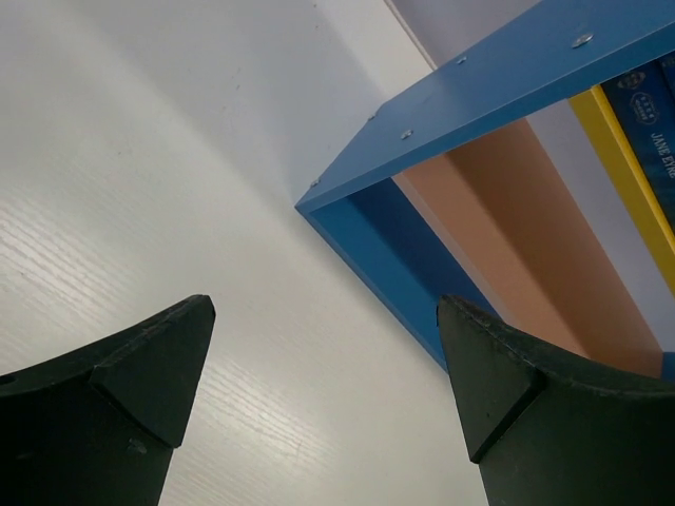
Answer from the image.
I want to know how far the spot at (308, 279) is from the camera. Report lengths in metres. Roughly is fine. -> 0.41 metres
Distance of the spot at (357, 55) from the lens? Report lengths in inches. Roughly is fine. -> 20 inches
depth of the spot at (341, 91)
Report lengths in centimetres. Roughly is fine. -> 47 centimetres
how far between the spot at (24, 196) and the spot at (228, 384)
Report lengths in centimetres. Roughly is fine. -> 20 centimetres
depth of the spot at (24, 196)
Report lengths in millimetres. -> 279 millimetres
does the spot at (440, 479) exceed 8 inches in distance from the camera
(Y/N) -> Y
